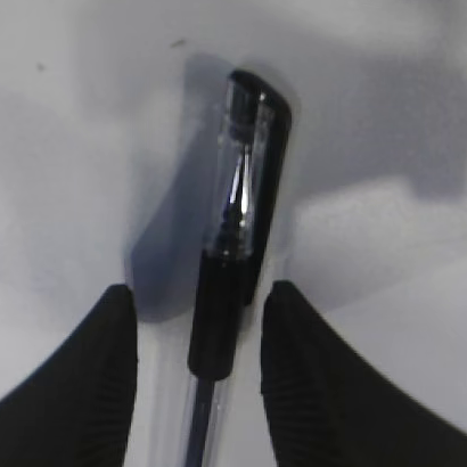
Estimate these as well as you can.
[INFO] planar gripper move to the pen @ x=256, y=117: 11 mm to the right, 42 mm up.
